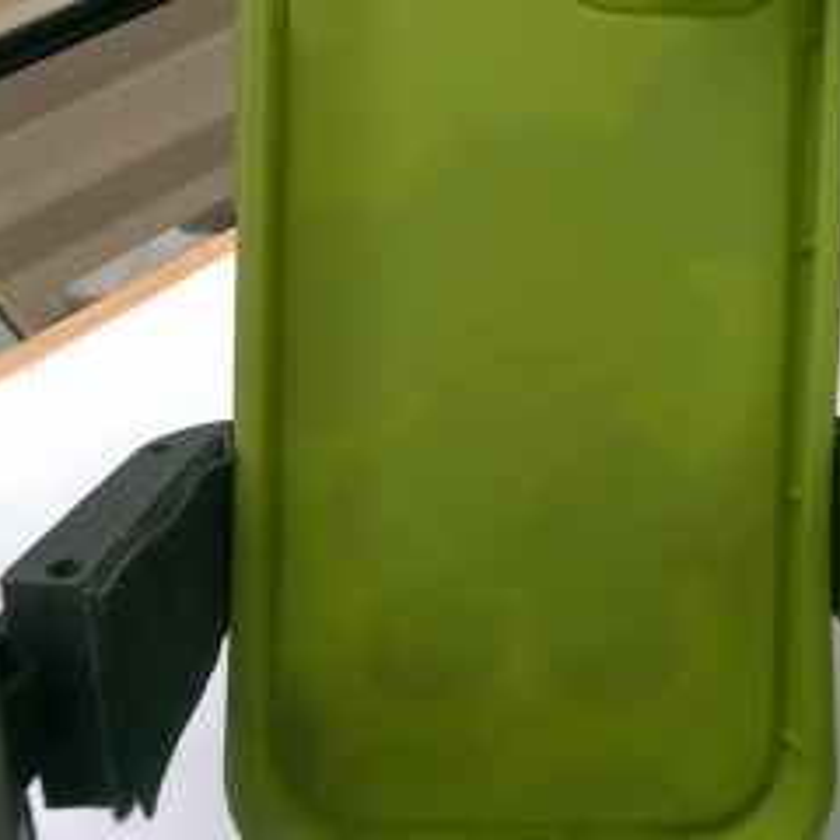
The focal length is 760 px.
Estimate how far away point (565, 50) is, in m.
0.10
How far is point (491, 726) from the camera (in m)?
0.09
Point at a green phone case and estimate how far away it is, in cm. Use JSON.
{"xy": [547, 169], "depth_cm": 9.5}
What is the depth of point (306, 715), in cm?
9.2
